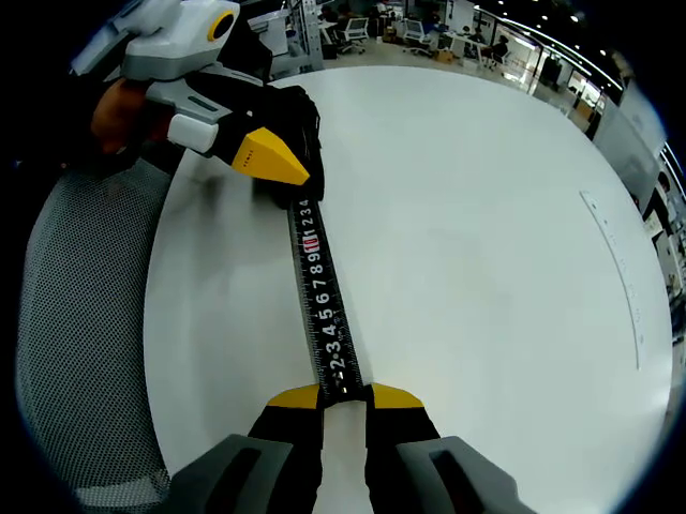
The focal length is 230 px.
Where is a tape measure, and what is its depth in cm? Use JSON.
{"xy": [332, 348], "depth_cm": 11.7}
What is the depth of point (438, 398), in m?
0.121
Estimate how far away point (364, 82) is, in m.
0.291
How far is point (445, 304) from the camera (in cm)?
14.5
